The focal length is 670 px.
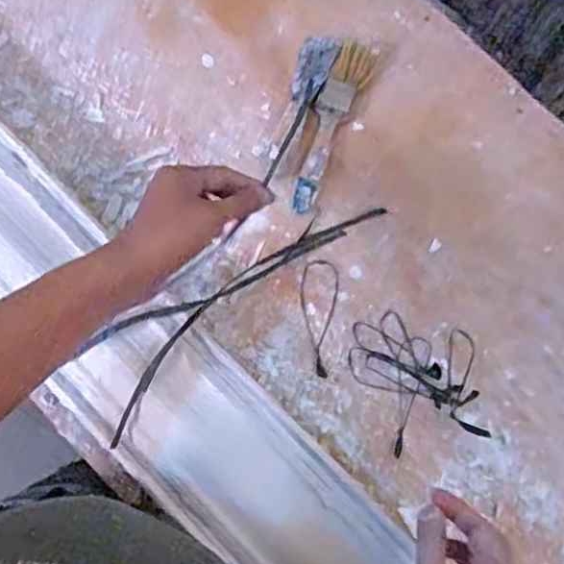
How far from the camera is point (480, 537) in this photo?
1.529 ft

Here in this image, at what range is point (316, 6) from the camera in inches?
29.84

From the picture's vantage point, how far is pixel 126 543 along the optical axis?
480mm

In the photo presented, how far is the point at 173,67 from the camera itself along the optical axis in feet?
2.39

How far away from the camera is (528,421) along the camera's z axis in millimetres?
655

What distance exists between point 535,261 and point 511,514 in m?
0.26

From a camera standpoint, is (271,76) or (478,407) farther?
(271,76)

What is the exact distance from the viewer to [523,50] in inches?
52.03

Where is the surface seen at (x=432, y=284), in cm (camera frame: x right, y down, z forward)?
(15.3, 0.3, 68.1)

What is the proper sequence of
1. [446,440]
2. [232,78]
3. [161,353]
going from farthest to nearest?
[232,78] > [446,440] > [161,353]

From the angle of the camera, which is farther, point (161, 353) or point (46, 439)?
point (46, 439)

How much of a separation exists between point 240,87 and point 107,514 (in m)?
0.46

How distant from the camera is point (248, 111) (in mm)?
717

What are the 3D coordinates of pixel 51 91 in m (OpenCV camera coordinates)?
(-0.245, -0.202, 0.709)

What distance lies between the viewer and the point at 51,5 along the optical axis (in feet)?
2.40

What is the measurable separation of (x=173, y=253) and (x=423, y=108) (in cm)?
37.4

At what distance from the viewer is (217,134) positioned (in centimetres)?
70.8

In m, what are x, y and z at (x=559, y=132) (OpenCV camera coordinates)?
(0.307, -0.166, 0.748)

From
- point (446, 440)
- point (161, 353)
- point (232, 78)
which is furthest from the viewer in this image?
point (232, 78)

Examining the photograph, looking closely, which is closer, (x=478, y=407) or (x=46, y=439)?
(x=478, y=407)

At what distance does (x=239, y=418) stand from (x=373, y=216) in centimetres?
25.3

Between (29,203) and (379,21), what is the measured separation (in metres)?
0.43

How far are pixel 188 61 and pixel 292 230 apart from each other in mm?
224
